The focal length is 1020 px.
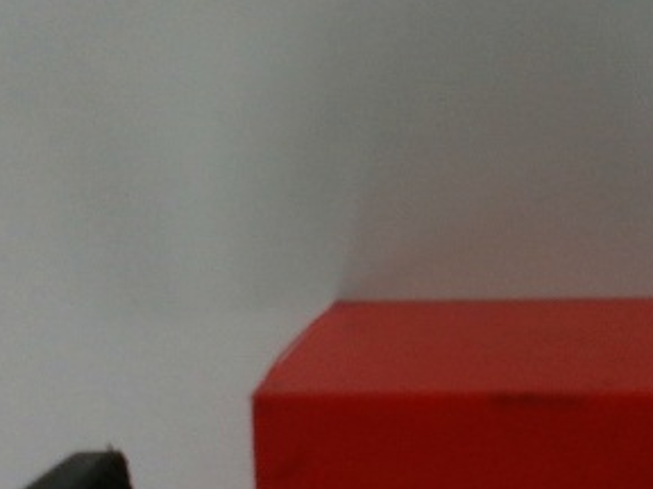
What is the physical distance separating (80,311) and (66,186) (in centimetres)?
1.8

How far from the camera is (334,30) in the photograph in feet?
0.488

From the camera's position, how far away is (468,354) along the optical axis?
11.6cm

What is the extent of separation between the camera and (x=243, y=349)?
0.154 meters

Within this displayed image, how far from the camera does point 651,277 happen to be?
14.2 centimetres

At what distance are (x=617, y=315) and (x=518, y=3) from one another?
46 mm

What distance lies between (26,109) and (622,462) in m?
0.101

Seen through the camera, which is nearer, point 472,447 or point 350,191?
point 472,447

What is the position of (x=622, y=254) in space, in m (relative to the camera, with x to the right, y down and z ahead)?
(0.042, 0.001, 0.142)

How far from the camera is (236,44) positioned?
0.494 ft

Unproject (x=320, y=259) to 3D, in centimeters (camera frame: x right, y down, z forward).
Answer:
(-0.1, 0.2, 15.1)

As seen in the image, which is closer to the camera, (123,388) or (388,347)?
(388,347)

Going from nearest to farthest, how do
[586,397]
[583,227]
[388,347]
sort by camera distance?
[586,397] < [388,347] < [583,227]

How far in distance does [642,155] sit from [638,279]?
0.018 metres

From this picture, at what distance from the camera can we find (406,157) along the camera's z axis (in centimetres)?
14.9

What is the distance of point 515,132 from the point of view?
0.146 meters

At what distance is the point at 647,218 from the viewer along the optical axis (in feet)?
0.467

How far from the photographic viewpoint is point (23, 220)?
15.6cm

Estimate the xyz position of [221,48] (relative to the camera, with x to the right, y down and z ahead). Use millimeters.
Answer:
(-15, -28, 151)

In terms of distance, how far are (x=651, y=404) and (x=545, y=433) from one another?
11 millimetres

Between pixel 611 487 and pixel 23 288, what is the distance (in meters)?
0.094

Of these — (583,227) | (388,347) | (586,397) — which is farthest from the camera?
(583,227)

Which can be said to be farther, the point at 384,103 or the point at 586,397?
the point at 384,103
